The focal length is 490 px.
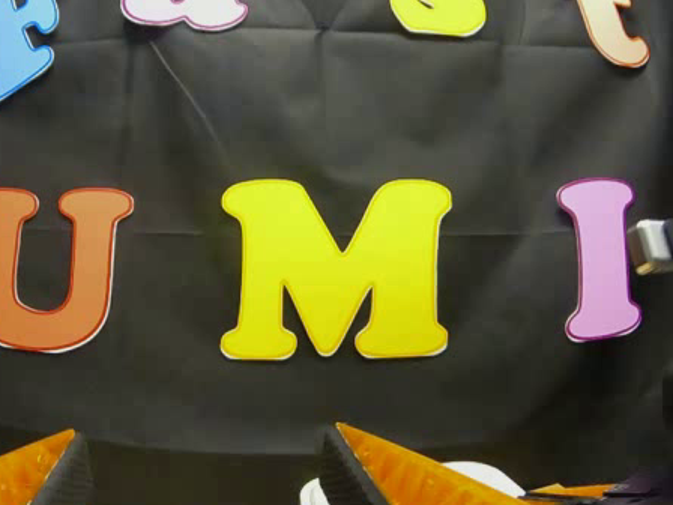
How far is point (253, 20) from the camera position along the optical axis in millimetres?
725

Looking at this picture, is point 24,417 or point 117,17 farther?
point 117,17

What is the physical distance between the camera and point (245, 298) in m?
0.657

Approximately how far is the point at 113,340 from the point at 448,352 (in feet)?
1.633

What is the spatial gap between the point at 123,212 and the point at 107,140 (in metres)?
0.144

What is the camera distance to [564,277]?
70.6cm

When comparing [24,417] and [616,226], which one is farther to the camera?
[616,226]

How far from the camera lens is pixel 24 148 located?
63.5 centimetres

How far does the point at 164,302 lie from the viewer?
0.631 metres

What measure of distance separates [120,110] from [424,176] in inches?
19.37

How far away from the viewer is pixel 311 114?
2.325ft

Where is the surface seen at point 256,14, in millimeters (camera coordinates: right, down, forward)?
(-117, -466, 729)

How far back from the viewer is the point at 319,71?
719 mm

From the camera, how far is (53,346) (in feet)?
1.912

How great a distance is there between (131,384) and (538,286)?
628mm

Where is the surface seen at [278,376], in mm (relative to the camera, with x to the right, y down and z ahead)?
(-75, 199, 655)

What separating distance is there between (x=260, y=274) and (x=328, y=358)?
16.8 centimetres

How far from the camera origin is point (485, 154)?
75.1 cm

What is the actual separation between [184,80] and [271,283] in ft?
1.270

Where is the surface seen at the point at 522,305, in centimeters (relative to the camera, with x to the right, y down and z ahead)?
(29.6, 9.4, 71.6)
